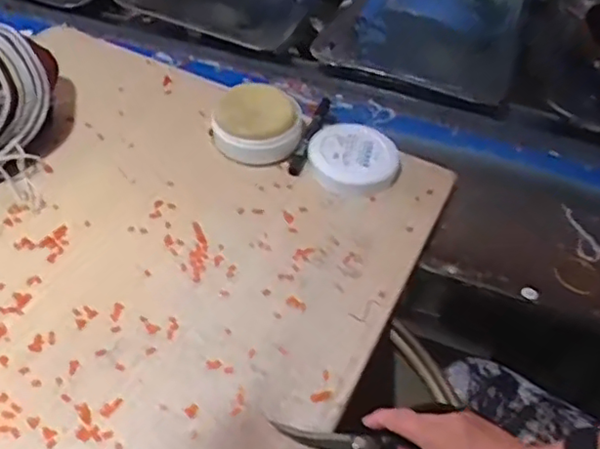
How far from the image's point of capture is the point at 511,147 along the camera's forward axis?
2.564ft

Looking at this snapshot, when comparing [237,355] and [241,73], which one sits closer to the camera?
[237,355]

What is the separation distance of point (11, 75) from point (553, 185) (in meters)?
0.649

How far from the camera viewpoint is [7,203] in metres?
0.639

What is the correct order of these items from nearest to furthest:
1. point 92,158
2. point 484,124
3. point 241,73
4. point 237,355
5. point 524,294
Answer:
point 237,355 < point 524,294 < point 92,158 < point 484,124 < point 241,73

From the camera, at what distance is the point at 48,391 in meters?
0.505

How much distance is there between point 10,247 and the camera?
0.602 metres

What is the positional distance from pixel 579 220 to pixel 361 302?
0.328 m

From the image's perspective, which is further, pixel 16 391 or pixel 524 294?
pixel 524 294

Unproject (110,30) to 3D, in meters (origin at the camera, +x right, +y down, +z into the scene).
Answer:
(-0.291, -0.299, 0.939)

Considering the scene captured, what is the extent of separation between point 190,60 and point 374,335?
55.6cm

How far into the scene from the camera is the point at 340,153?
70.9 centimetres

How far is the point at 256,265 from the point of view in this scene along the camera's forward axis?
613mm

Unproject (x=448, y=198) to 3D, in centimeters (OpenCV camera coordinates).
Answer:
(17.5, -3.1, 72.0)

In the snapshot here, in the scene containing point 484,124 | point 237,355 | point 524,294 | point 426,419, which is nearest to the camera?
point 426,419

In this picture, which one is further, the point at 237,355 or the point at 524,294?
the point at 524,294

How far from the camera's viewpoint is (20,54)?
66.2cm

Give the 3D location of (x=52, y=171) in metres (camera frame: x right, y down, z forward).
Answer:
(-0.276, -0.059, 0.680)

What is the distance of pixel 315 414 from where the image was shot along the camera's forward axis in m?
0.511

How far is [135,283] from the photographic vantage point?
23.00 inches

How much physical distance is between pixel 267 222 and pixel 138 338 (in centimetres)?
18.5

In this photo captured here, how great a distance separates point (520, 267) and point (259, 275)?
285mm

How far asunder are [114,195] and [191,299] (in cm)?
16.4
